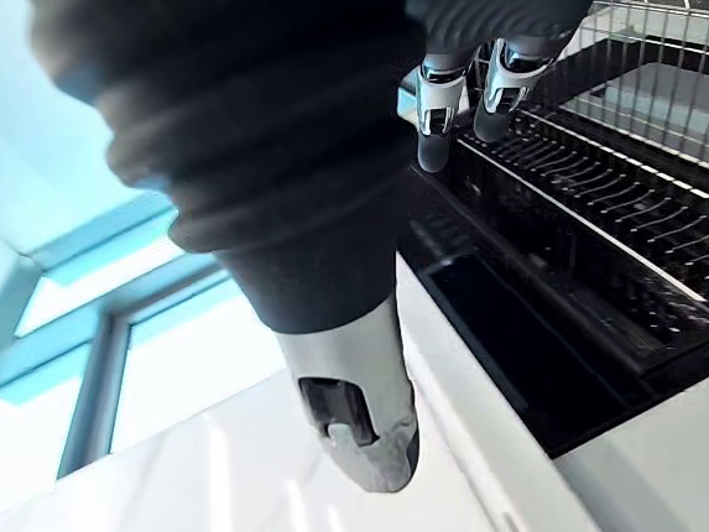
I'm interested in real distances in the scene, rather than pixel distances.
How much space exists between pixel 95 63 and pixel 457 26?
0.179 feet

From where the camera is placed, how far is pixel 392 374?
73 millimetres

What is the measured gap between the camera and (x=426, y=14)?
6.2cm

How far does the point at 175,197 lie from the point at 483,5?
59 mm

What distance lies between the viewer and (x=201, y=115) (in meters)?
0.048

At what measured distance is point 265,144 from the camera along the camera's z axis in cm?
5.0

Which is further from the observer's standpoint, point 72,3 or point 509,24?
point 509,24

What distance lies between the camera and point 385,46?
52mm

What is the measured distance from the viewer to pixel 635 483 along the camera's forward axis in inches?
12.14

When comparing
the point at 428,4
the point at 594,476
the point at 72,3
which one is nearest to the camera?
the point at 72,3

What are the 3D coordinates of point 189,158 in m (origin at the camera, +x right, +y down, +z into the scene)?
(-0.022, -0.014, 0.051)

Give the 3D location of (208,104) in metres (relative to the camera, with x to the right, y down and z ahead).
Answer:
(-0.018, -0.020, 0.047)

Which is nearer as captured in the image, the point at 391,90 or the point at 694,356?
the point at 391,90

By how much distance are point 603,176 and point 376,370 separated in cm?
74.2

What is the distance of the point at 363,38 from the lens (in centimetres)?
5.0

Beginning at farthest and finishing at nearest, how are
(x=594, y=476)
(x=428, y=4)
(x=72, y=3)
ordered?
(x=594, y=476) > (x=428, y=4) > (x=72, y=3)

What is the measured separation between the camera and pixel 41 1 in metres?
0.040

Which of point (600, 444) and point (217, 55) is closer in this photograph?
point (217, 55)

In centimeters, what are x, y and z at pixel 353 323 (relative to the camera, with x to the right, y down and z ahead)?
(0.0, 1.0, 6.4)

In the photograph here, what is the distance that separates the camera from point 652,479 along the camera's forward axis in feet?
1.009

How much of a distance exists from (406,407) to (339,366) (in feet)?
0.069

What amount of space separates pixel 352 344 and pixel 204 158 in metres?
0.037
